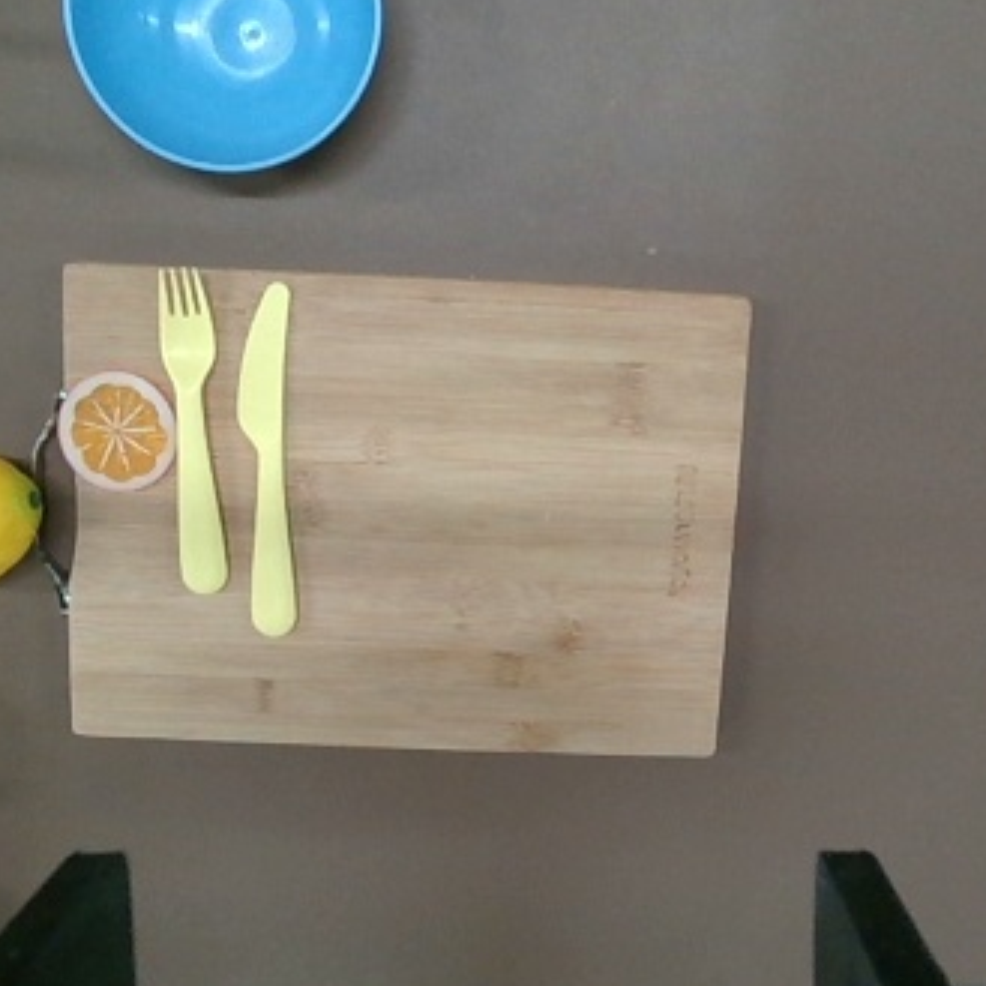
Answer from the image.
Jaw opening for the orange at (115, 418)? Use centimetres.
I'd say 5.5 centimetres.
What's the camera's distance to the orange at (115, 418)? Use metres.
Around 0.556 metres.
